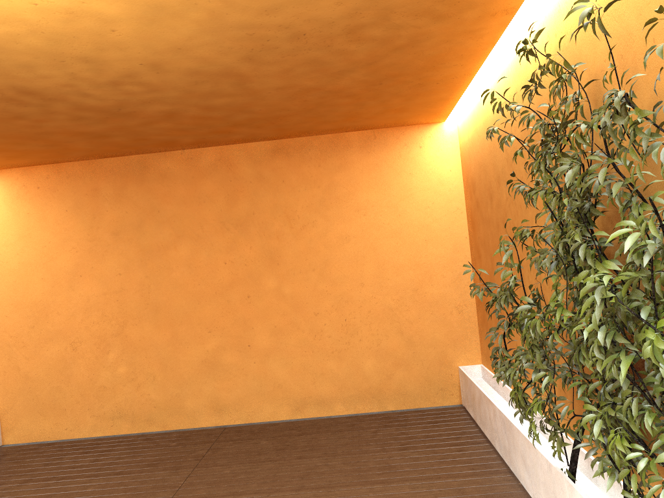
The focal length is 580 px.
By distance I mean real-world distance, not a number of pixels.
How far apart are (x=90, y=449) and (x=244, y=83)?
13.0 ft

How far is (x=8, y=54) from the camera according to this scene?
328 cm

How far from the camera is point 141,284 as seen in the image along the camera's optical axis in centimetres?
624

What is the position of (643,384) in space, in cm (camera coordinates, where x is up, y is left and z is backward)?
(-43, -98, -181)

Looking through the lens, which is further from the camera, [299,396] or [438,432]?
[299,396]

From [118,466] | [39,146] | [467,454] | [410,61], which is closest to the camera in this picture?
[410,61]

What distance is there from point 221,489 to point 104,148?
3.51 meters

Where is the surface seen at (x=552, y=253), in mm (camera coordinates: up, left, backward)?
(-16, -850, -2213)

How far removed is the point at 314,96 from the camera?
4.73m

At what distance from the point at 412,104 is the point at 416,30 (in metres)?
1.74

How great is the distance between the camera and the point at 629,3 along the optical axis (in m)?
2.36

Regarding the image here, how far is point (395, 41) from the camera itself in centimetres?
369

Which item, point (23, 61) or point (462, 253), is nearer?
point (23, 61)

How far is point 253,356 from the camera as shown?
6174 millimetres

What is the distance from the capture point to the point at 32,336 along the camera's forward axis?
247 inches

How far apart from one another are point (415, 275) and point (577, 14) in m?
3.57

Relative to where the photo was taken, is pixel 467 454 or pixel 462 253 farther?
pixel 462 253

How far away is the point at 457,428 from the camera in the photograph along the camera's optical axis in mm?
5223

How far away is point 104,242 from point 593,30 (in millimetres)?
5521

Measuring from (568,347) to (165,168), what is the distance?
16.0ft

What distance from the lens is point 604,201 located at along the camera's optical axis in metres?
2.78

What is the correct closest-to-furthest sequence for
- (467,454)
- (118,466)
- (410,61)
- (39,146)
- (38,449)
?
(410,61) → (467,454) → (118,466) → (39,146) → (38,449)

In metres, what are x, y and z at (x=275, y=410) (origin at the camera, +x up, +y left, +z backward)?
(-1.72, 0.60, -6.15)
